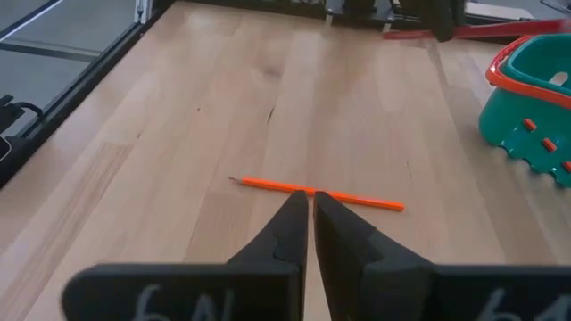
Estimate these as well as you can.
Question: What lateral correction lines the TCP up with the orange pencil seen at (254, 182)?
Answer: For the orange pencil seen at (254, 182): 0.04 m left.

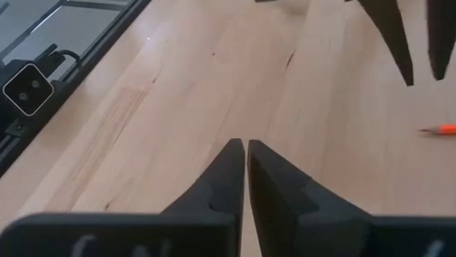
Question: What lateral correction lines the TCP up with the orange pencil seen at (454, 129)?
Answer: For the orange pencil seen at (454, 129): 0.19 m right.

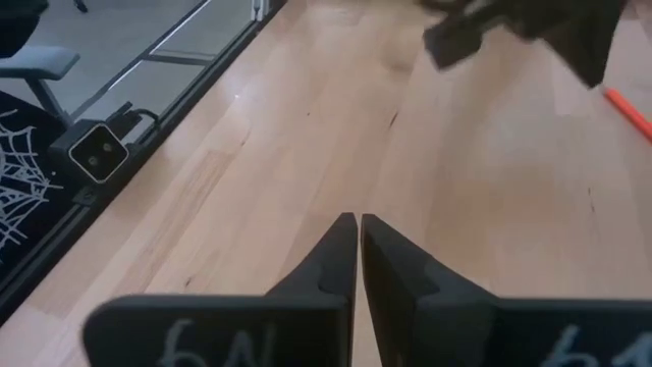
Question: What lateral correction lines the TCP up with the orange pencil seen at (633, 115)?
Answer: For the orange pencil seen at (633, 115): 0.26 m right.

